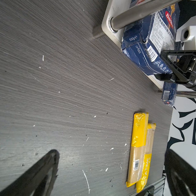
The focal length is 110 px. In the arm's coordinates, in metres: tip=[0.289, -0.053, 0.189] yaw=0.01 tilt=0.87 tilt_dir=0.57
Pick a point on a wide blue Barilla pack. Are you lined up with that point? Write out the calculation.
Wide blue Barilla pack: at (146, 51)
Where the gripper would land if it went straight down: (47, 118)
Gap right in the image ≈ 0.138 m
Gap up in the image ≈ 0.123 m
Image right, in the arm's axes = (cos(yaw), sin(yaw)) = (cos(0.01), sin(0.01)) = (1.000, 0.010)
Image up, in the arm's axes = (-sin(yaw), cos(yaw)) = (-0.010, 1.000)
Move = gap right × image right + gap up × image up = 0.138 × (1.000, 0.010) + 0.123 × (-0.010, 1.000) = (0.137, 0.124) m
New position = tip + move = (0.289, -0.053) + (0.137, 0.124) = (0.426, 0.071) m
Distance to move = √(0.137² + 0.124²) = 0.185 m
Lined up (within 0.02 m)? 0.185 ≥ 0.02, so no
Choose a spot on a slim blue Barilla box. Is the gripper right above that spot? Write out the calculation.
Slim blue Barilla box: at (169, 95)
Where the gripper would land if it went straight down: (47, 118)
Gap right in the image ≈ 0.427 m
Gap up in the image ≈ 0.029 m
Image right, in the arm's axes = (cos(yaw), sin(yaw)) = (cos(0.01), sin(0.01)) = (1.000, 0.010)
Image up, in the arm's axes = (-sin(yaw), cos(yaw)) = (-0.010, 1.000)
Move = gap right × image right + gap up × image up = 0.427 × (1.000, 0.010) + 0.029 × (-0.010, 1.000) = (0.427, 0.033) m
New position = tip + move = (0.289, -0.053) + (0.427, 0.033) = (0.716, -0.020) m
Distance to move = √(0.427² + 0.033²) = 0.428 m
Lined up (within 0.02 m)? 0.428 ≥ 0.02, so no
